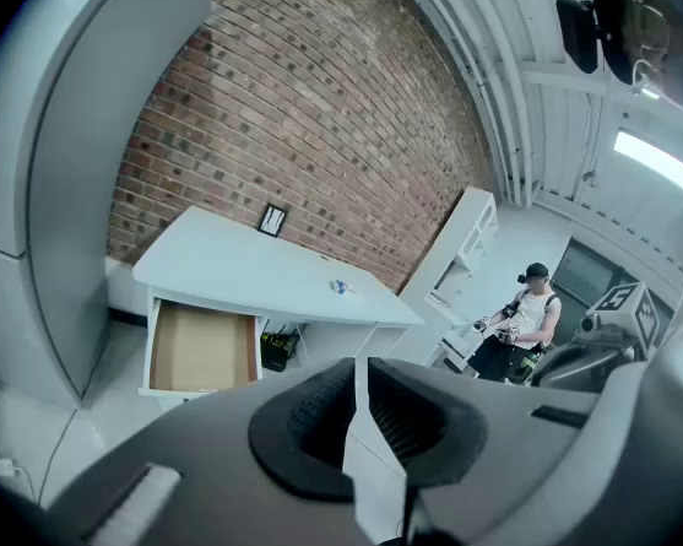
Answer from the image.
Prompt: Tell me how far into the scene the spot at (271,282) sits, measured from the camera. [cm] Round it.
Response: 56 centimetres

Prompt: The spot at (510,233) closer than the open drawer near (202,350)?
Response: no

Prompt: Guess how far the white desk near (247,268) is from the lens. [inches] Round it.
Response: 22 inches

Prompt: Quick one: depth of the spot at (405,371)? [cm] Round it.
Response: 8 centimetres

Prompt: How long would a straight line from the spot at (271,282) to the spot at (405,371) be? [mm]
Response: 534 millimetres

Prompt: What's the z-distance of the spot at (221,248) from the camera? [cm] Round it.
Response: 56 centimetres

